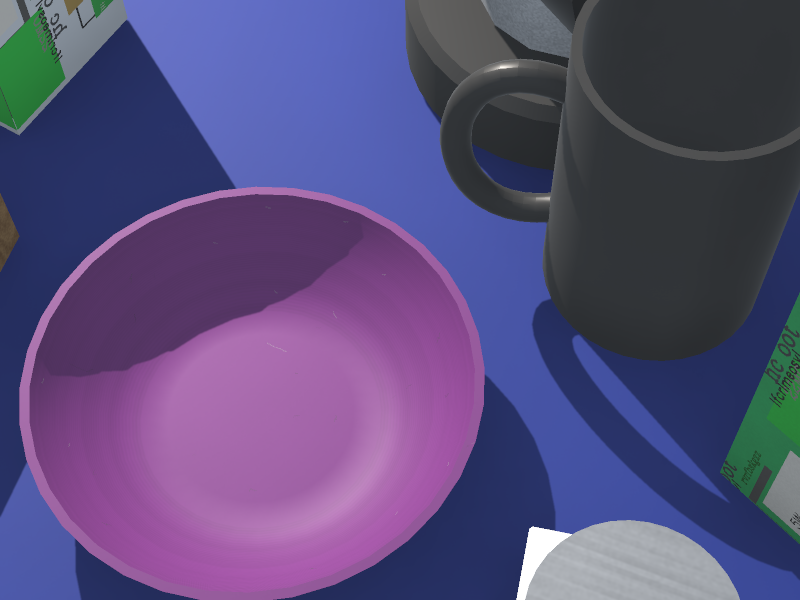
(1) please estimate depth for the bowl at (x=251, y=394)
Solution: ~46.4 cm
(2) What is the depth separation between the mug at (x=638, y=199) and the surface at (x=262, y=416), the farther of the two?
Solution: ~6.0 cm
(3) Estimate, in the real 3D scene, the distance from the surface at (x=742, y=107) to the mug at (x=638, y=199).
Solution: ~7.7 cm
